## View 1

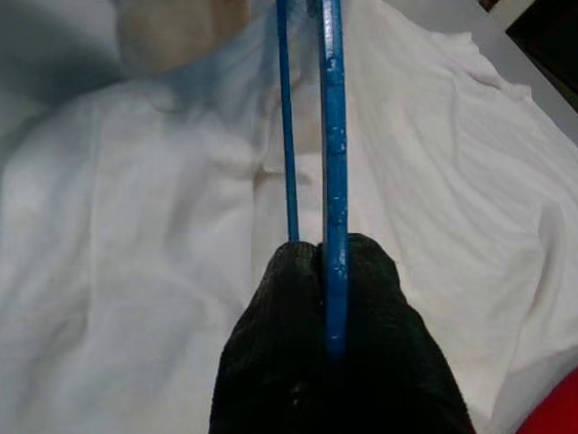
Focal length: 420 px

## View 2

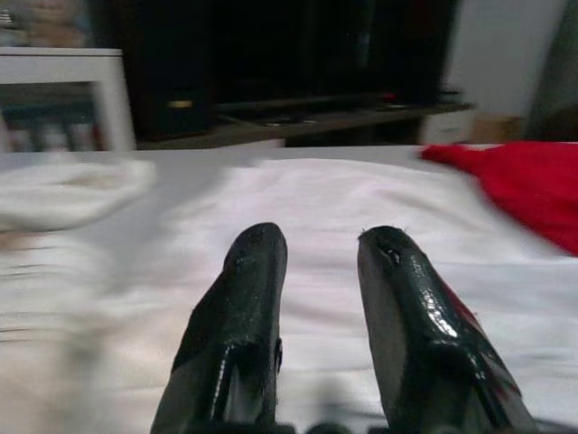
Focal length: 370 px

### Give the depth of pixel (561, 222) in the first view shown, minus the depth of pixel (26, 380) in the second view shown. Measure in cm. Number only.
16.4

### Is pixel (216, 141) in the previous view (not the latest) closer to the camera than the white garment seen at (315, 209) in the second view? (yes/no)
Yes.

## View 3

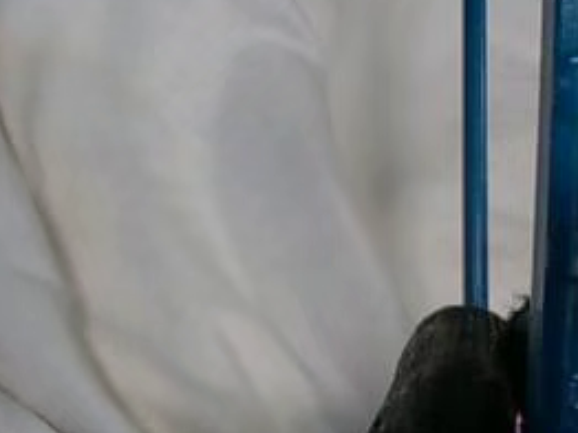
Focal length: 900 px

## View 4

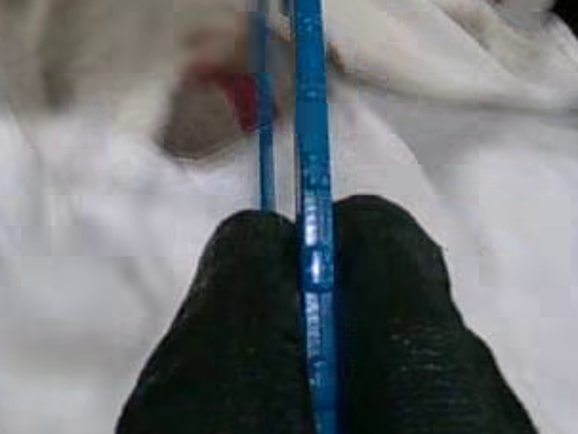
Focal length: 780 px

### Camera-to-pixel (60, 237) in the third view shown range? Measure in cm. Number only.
19.4

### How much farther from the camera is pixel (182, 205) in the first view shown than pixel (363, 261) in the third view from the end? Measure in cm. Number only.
6.8

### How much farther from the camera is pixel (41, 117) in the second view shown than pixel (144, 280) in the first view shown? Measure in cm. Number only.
89.2

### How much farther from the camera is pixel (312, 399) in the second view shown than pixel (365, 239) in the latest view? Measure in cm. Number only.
10.3

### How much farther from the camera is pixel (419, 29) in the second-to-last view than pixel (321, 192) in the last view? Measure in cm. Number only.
19.6

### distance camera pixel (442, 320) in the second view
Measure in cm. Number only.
6.2

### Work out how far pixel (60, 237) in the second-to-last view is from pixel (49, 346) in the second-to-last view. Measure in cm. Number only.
2.5

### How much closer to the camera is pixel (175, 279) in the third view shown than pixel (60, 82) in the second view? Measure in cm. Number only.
75.7

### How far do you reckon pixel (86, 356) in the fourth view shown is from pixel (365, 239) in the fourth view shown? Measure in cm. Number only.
8.1

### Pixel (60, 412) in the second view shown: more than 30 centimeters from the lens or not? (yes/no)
No.

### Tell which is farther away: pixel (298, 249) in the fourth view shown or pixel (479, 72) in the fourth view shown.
pixel (479, 72) in the fourth view shown

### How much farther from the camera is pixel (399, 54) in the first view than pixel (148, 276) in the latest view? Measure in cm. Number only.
20.4

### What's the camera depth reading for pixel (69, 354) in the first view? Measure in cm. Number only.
12.0

